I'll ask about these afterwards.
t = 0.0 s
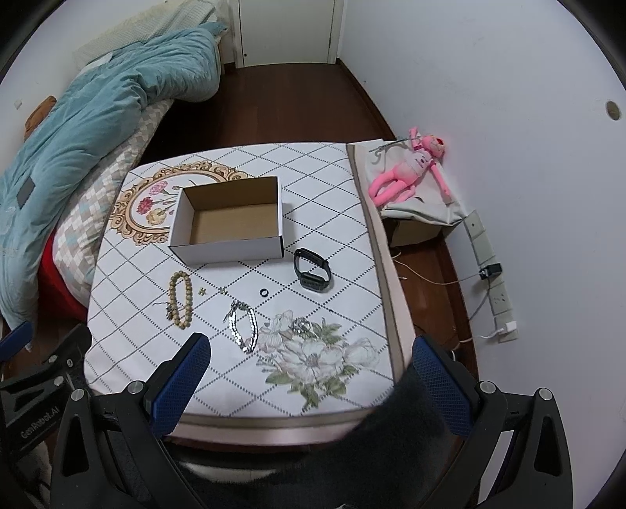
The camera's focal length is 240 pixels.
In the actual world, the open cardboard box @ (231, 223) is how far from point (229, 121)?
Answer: 115.7 centimeters
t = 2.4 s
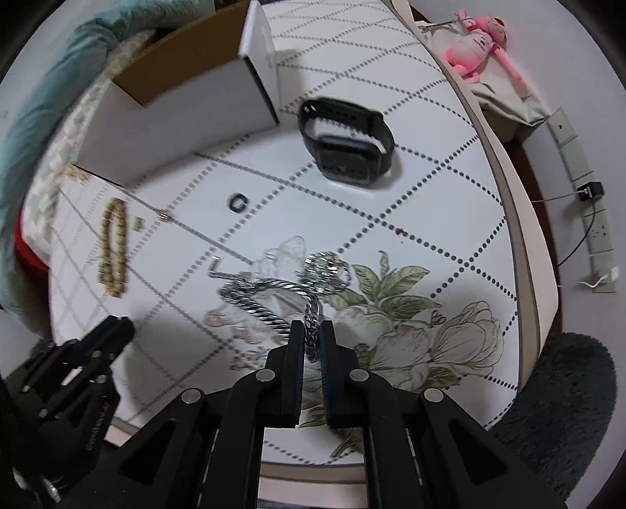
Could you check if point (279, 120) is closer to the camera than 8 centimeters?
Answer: No
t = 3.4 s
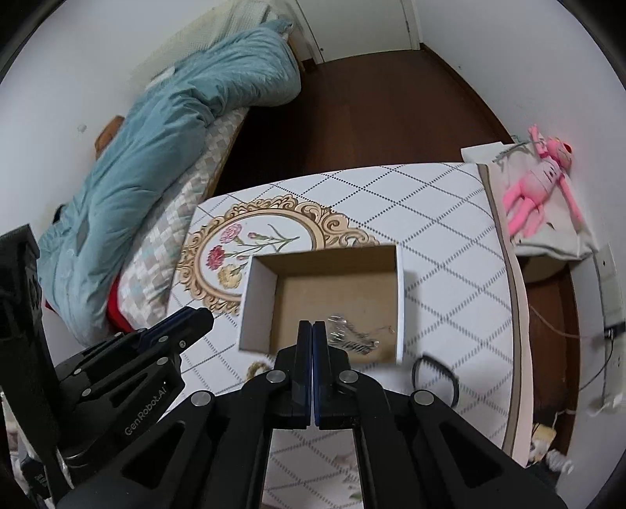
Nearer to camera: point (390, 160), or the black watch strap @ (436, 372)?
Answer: The black watch strap @ (436, 372)
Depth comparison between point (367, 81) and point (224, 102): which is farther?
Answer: Point (367, 81)
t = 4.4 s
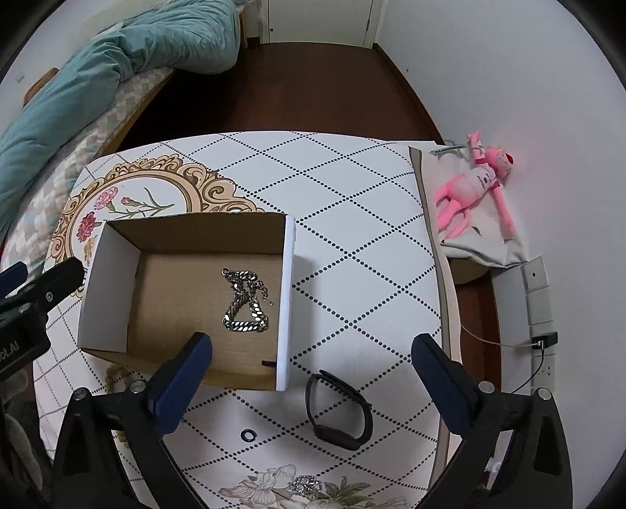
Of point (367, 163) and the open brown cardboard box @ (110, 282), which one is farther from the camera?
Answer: Point (367, 163)
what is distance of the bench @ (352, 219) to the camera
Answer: 24.8 centimeters
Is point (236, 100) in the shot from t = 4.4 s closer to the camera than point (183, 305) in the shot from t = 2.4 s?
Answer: No
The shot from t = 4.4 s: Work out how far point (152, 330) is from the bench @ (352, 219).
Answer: 23.5 centimeters
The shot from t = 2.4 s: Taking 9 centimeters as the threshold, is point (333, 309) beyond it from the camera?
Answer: Yes
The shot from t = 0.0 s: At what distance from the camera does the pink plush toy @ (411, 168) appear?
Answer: 76.8 centimeters
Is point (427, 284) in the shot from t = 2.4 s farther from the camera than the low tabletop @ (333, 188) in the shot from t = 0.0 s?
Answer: No
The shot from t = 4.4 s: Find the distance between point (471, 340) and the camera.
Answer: 62.5 centimeters
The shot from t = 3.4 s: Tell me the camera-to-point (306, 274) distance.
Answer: 32.9 centimeters
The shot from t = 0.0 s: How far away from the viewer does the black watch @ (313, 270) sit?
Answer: 39.0 centimeters
